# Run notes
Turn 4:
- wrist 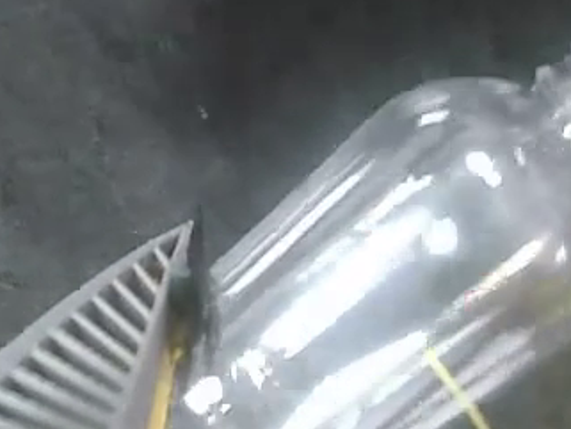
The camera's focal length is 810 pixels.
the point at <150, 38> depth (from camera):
0.140 meters
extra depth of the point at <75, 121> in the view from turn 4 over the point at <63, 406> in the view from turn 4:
0.053 meters
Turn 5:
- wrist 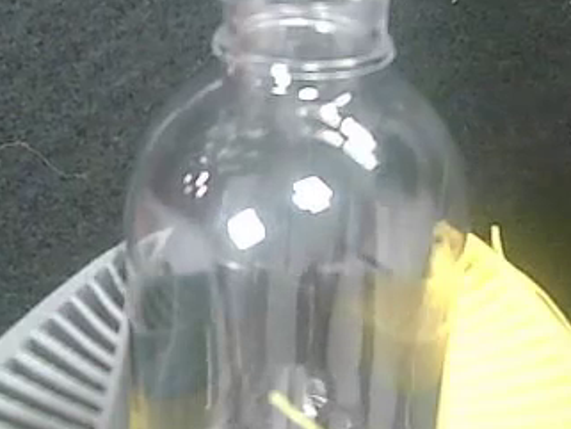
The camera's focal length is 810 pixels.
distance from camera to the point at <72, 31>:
0.178 meters
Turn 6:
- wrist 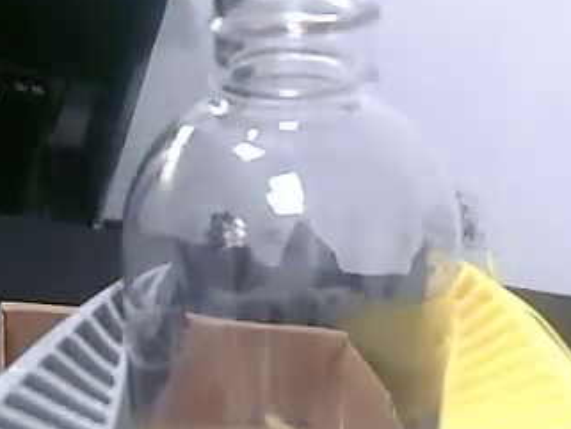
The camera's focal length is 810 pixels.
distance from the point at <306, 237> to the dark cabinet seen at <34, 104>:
1.656 meters
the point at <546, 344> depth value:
0.106 meters
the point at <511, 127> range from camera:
1.076 meters
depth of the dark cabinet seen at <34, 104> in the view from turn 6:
1.654 meters
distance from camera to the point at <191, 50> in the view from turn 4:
0.140 meters
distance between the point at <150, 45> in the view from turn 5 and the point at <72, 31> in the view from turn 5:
0.018 meters
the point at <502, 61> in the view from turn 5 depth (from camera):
0.167 meters
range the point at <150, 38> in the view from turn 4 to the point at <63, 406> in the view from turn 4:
0.069 meters
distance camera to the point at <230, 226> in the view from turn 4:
0.155 meters
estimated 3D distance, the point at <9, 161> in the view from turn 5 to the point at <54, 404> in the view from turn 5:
0.106 meters
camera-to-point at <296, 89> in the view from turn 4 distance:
0.140 meters
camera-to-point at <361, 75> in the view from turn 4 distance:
0.137 meters
